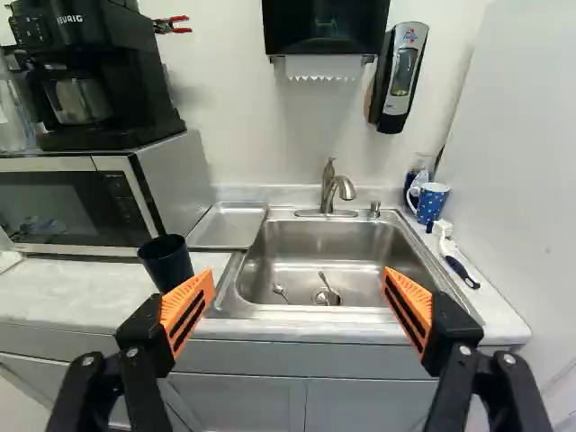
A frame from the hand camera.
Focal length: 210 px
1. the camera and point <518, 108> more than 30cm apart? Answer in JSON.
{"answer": true}
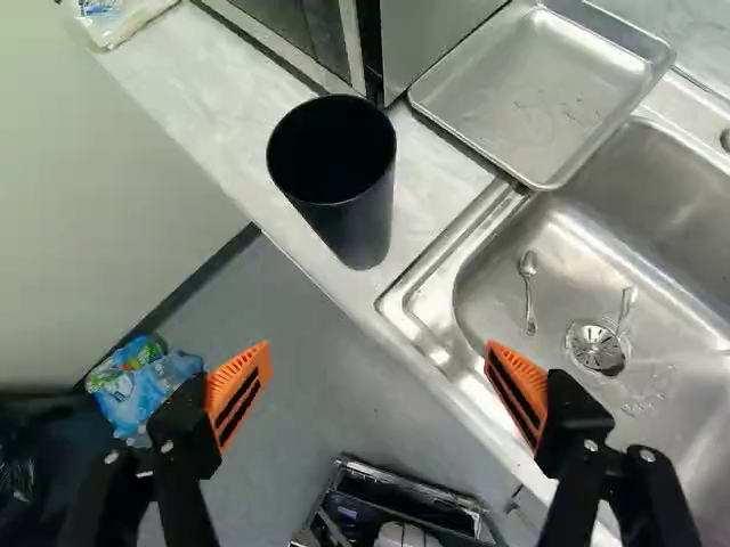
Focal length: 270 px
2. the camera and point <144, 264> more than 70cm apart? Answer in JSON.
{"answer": true}
